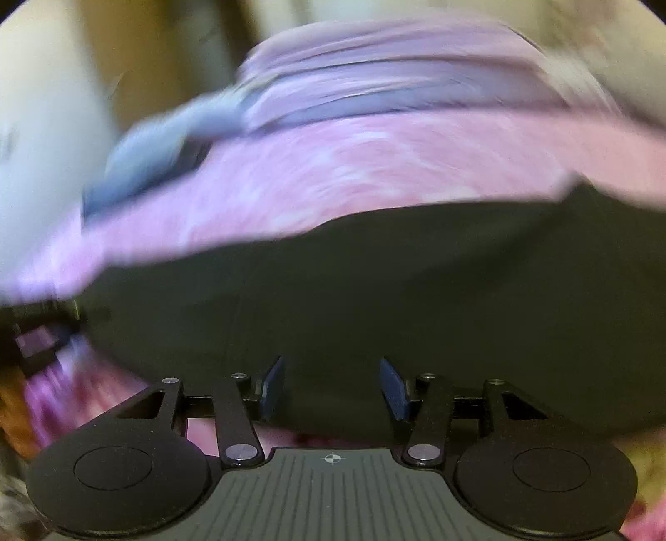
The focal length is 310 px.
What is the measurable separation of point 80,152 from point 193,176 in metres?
1.450

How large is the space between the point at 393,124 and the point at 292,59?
11.44 inches

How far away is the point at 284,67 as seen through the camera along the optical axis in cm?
62.5

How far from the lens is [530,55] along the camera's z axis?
0.445 metres

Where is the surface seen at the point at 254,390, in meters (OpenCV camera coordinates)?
(-0.021, 0.034, 0.092)

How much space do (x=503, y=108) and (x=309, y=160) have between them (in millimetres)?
469

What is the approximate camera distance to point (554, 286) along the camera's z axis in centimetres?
18.3

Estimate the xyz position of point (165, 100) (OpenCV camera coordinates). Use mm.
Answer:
(-1200, -1378, 1881)

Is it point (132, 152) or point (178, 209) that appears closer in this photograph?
point (178, 209)

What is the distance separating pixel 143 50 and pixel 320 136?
83.35 inches

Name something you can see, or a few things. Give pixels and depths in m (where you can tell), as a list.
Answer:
- folded blue clothes (154, 162): 0.650 m
- lilac bedding (396, 79): 0.585 m
- pants (374, 299)

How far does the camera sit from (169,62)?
1792mm

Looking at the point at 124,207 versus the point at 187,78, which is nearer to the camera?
the point at 124,207

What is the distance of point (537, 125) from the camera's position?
50.2 centimetres

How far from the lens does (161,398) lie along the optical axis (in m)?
0.078

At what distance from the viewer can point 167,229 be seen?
494mm

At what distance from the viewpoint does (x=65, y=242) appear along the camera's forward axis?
634mm

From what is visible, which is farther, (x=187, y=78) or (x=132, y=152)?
(x=187, y=78)
